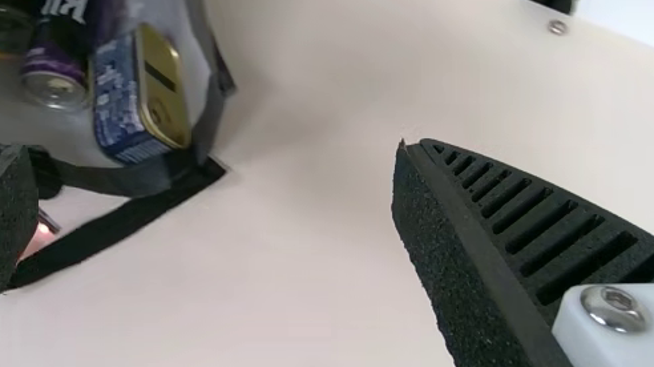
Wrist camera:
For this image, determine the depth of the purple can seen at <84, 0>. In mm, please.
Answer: 420
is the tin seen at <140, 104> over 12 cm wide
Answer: no
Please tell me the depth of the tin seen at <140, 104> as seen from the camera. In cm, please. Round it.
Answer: 35
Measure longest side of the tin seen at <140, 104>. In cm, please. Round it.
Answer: 9
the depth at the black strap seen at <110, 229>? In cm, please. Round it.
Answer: 37
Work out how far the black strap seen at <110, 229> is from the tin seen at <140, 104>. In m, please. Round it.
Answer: 0.09
